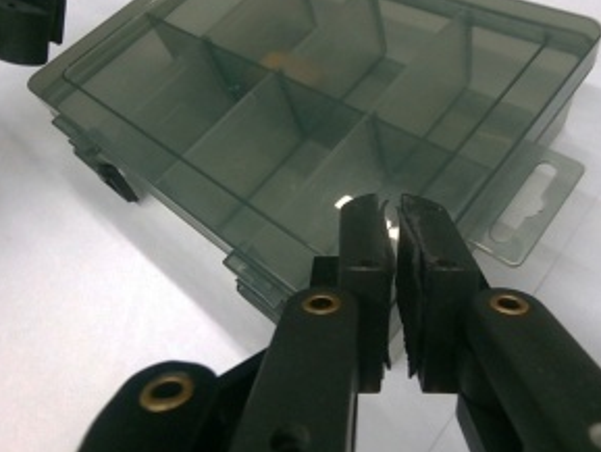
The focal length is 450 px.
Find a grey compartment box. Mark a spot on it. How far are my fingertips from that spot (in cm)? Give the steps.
Where the fingertips would meet: at (388, 249), depth: about 11.2 cm
Grey compartment box: at (277, 92), depth: about 18.2 cm
Ahead = object depth - fingertip depth = 18.2 - 11.2 = 7.0 cm
Right of the fingertips: about -3.9 cm
Down from the fingertips: about -5.9 cm
Distance = sqrt(ahead^2 + right^2 + down^2) = sqrt(7.0^2 + (-3.9)^2 + (-5.9)^2) = 10.0 cm
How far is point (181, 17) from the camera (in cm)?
21.5
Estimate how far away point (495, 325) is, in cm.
6.7
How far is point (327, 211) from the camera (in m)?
0.156
